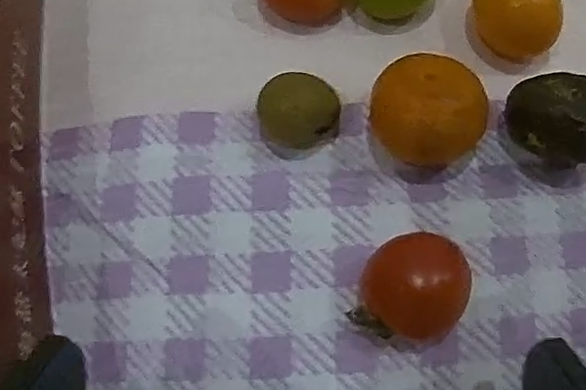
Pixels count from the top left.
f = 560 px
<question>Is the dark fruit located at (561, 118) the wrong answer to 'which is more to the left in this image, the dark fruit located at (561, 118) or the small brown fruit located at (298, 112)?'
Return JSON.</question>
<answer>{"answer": "yes"}</answer>
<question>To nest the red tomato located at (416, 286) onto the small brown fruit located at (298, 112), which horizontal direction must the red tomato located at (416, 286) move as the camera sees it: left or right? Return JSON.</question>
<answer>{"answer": "left"}</answer>
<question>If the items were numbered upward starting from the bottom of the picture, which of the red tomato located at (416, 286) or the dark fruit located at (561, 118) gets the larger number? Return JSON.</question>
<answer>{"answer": "the dark fruit"}</answer>
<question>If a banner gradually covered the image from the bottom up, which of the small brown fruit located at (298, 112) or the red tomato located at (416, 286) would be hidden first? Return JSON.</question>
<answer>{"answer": "the red tomato"}</answer>
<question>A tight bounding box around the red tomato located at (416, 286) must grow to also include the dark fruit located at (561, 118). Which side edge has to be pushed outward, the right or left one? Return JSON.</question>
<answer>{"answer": "right"}</answer>
